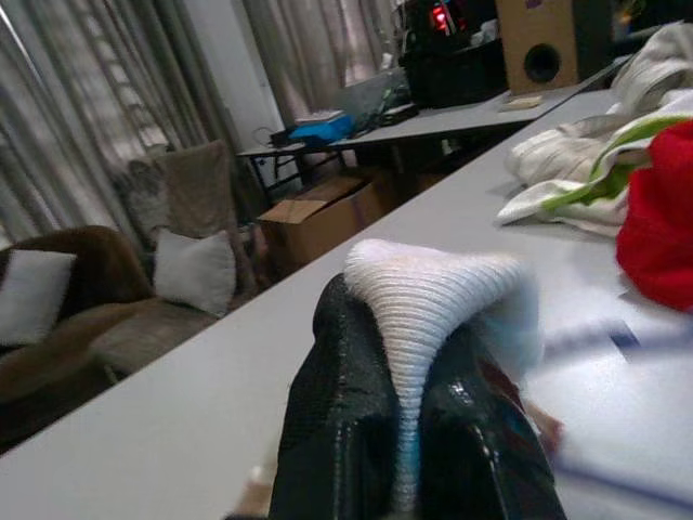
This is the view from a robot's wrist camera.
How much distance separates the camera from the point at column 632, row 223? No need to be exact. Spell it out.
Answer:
sixteen inches
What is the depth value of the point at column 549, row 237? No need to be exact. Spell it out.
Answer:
twenty-two inches
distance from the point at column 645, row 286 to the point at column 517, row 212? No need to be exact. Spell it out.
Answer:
nine inches
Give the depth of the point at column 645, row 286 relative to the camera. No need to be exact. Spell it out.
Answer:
fifteen inches
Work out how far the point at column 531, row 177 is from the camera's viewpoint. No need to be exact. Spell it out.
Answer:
twenty-six inches
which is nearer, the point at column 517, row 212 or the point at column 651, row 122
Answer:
the point at column 651, row 122
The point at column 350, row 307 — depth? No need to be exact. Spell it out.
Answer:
three inches
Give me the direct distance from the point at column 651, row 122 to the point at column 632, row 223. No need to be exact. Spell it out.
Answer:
six inches
